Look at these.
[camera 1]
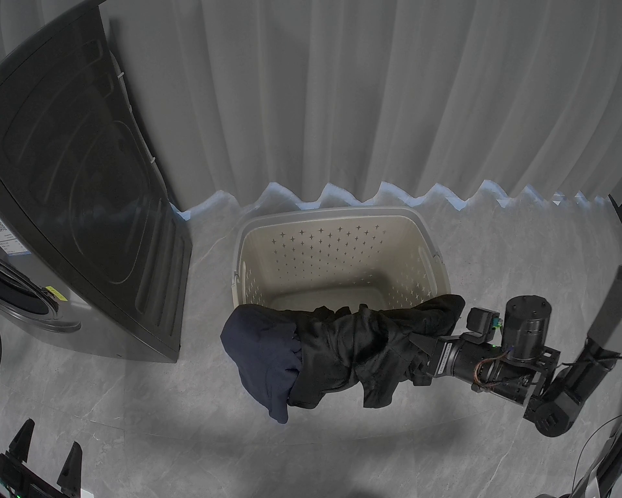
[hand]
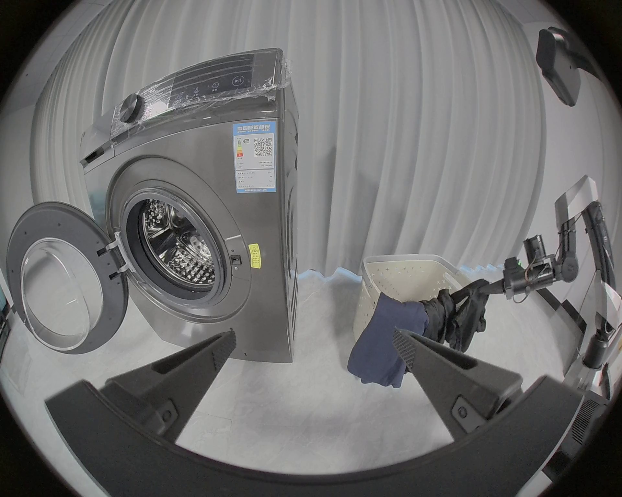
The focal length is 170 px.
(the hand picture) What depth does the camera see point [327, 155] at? Approximately 73.7 cm.
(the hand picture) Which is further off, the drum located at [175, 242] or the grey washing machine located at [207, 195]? I think the drum.
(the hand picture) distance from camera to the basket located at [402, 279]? Roughly 63.9 cm from the viewpoint.
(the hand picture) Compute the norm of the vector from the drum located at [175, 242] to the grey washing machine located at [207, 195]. roughly 54.2 cm
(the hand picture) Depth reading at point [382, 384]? 38.1 cm or so.
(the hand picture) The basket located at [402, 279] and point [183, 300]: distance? It comes to 78.6 cm.
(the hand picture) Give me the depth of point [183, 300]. Depth: 39.9 cm.
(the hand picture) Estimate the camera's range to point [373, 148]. That's 70.8 cm.
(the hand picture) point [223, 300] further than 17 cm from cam Yes
